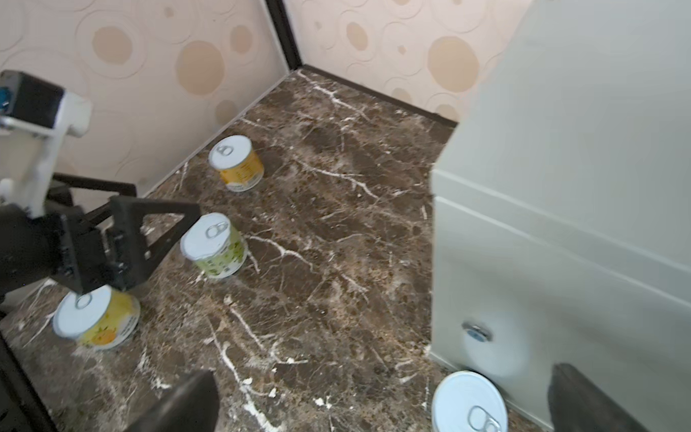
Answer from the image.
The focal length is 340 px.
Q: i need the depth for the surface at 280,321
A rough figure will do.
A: 515 mm
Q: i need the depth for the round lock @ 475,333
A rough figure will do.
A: 281 mm
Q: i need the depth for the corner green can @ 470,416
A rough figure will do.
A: 353 mm
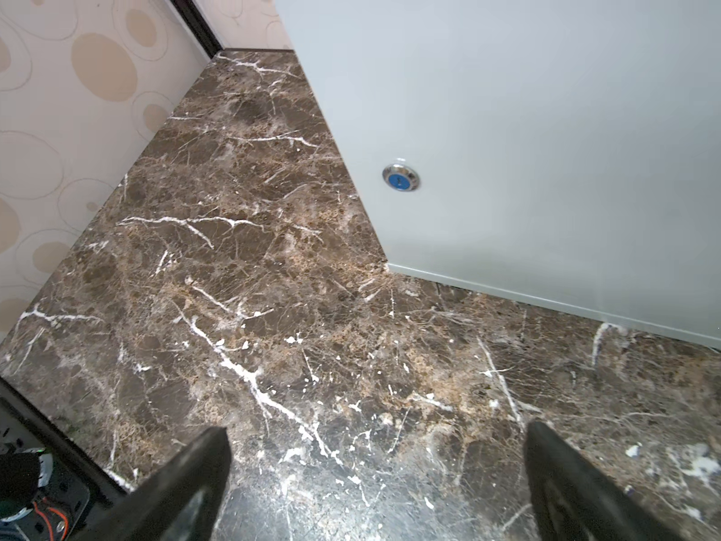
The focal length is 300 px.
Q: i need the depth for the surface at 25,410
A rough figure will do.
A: 459 mm
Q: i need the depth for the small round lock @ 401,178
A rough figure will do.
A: 205 mm
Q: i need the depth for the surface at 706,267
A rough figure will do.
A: 180 mm
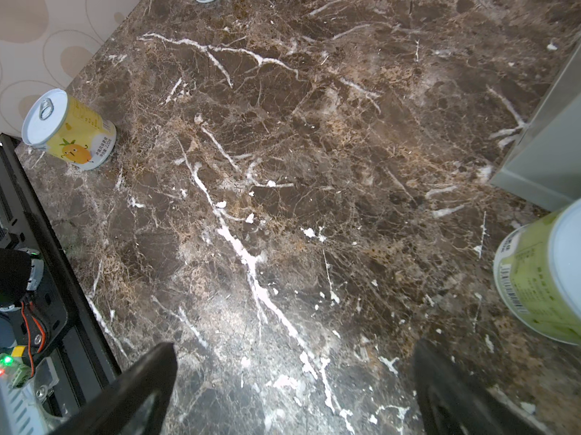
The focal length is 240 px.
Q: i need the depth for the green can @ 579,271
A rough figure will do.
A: 115 mm
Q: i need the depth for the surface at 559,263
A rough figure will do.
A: 118 mm
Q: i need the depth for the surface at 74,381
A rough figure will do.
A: 256 mm
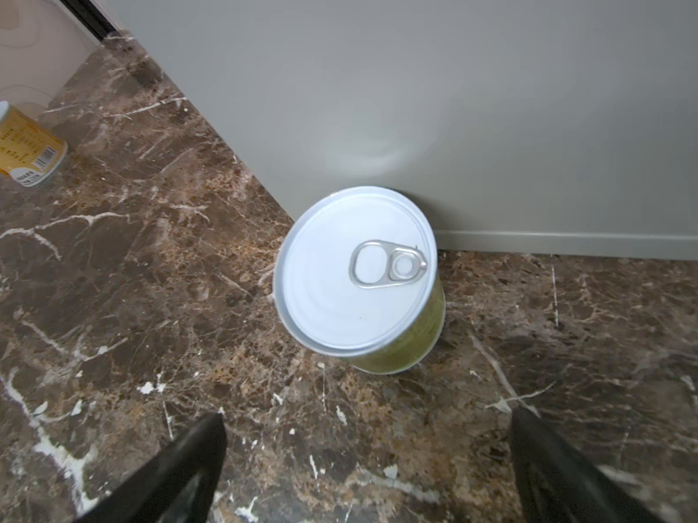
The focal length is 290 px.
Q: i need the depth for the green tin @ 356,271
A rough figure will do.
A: 128 mm
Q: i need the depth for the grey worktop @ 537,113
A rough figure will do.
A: 92 mm
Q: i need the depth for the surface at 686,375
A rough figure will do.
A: 120 mm
